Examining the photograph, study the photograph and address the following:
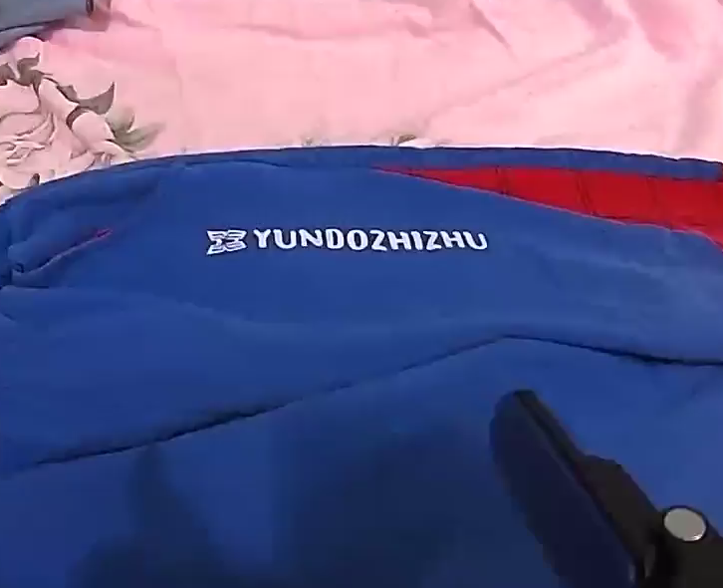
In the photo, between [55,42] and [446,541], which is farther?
[55,42]

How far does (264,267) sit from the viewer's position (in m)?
0.282

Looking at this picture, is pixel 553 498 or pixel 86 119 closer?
pixel 553 498

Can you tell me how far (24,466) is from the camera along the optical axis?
19.1cm

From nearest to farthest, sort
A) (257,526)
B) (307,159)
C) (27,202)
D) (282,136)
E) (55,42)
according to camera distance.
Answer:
1. (257,526)
2. (27,202)
3. (307,159)
4. (282,136)
5. (55,42)

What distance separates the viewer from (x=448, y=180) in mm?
326

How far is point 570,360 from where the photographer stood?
9.17 inches

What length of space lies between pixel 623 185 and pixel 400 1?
0.225m

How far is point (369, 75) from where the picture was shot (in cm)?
40.3

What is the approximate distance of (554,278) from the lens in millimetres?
287

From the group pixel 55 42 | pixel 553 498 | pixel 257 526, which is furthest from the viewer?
pixel 55 42

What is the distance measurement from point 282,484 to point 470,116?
0.264 m

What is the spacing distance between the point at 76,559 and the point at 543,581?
0.157 m

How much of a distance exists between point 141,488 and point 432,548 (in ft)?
0.325

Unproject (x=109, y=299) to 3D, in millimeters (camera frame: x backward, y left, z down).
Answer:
(-248, 108, 4)

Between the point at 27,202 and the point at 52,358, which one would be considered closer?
the point at 52,358

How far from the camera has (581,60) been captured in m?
0.413

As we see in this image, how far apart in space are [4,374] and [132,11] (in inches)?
13.85

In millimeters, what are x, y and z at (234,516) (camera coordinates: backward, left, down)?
(-190, 39, 74)

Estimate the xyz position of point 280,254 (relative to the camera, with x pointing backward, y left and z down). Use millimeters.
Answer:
(-288, 38, -19)

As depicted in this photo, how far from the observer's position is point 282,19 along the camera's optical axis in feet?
1.423

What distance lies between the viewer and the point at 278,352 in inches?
8.63

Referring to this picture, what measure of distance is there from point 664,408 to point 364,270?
0.152 meters
